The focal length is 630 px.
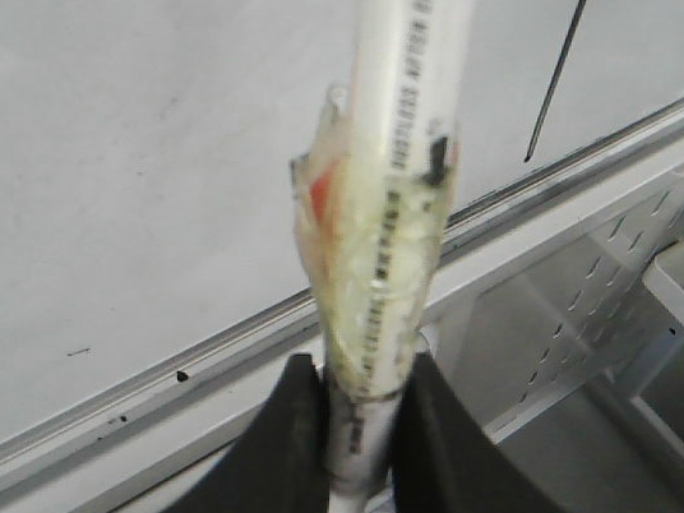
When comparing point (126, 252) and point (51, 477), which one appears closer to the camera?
point (126, 252)

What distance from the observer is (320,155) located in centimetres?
9.0

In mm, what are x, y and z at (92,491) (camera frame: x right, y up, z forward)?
(-88, -83, 233)

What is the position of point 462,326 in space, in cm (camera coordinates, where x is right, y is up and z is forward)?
(6.2, -3.6, 32.5)

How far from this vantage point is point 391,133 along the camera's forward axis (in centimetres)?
7.9

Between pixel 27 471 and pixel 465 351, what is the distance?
10.13 inches

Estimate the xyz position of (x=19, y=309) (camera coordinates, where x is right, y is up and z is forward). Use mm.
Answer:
(-75, -12, 151)

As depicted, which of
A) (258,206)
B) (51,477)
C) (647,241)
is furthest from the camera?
(647,241)

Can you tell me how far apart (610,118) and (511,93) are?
7.5 cm

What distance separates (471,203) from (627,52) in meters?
0.076

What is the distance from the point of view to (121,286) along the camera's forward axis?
0.539ft

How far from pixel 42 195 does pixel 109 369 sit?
0.241ft

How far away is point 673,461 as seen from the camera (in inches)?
39.21

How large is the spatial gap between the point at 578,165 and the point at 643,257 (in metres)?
0.249

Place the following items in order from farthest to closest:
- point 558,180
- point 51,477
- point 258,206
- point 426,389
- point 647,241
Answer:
point 647,241 → point 558,180 → point 51,477 → point 258,206 → point 426,389

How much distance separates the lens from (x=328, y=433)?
0.106 meters

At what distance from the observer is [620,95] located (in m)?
0.239

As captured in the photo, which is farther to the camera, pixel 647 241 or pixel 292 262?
pixel 647 241

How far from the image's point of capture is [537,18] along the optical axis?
0.177 m

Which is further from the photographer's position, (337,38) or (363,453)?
(337,38)

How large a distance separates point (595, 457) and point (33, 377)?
104.6 centimetres

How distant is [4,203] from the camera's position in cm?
12.8

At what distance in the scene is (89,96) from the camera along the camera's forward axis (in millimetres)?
120
